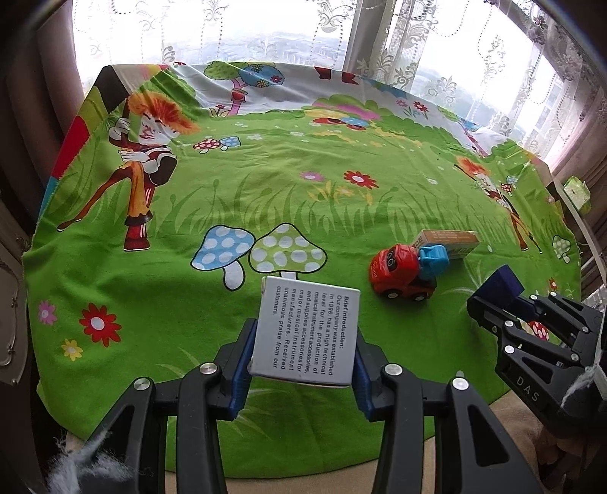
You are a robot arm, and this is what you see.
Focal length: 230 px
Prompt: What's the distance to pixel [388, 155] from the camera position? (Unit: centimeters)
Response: Roughly 30.5 centimeters

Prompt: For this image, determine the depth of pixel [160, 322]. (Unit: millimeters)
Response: Roughly 137 millimeters

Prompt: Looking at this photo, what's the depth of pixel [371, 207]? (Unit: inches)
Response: Roughly 8.9 inches

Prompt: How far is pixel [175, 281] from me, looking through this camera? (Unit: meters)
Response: Roughly 0.149 meters

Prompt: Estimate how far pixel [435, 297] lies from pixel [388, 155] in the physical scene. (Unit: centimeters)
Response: Roughly 22.9 centimeters

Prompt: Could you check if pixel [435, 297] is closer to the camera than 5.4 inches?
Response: No

